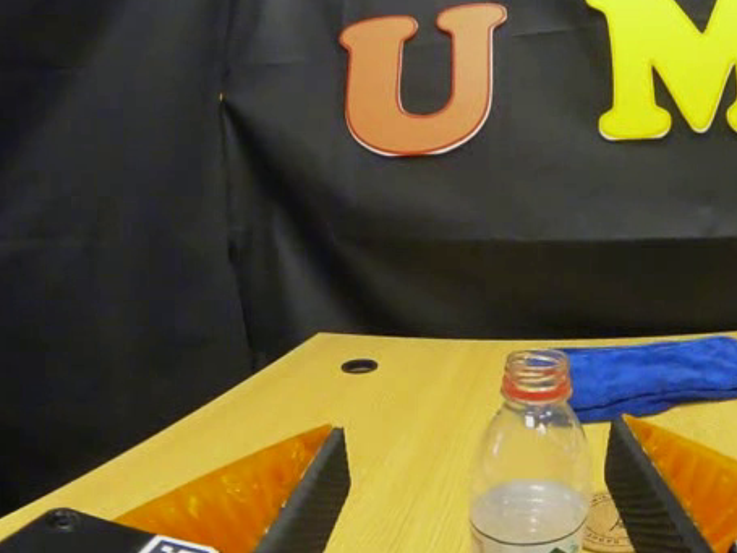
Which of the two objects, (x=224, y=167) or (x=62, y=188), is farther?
(x=224, y=167)

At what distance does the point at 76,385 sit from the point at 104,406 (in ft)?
0.20

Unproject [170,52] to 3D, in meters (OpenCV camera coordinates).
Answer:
(-0.374, -0.428, 0.799)

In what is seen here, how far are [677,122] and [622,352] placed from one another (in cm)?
37.0

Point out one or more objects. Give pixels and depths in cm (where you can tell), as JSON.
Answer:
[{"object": "blue cloth", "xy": [673, 375], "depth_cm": 48.7}, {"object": "clear water bottle", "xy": [530, 493]}, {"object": "round coaster", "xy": [603, 522], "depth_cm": 29.5}]

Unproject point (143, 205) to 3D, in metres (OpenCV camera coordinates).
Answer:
(-0.379, -0.121, 0.798)

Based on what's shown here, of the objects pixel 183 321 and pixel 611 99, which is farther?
pixel 183 321

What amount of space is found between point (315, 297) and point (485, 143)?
1.426 ft

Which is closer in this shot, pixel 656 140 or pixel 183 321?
pixel 656 140

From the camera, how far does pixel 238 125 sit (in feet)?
2.98

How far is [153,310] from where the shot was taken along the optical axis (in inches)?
32.48

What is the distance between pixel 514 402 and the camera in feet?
0.63

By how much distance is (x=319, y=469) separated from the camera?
12.9cm

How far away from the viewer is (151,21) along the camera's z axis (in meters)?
0.76

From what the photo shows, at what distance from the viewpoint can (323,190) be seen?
0.86 m

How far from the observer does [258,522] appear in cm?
10.5

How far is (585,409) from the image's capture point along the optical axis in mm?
467

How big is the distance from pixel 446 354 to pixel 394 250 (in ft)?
0.70
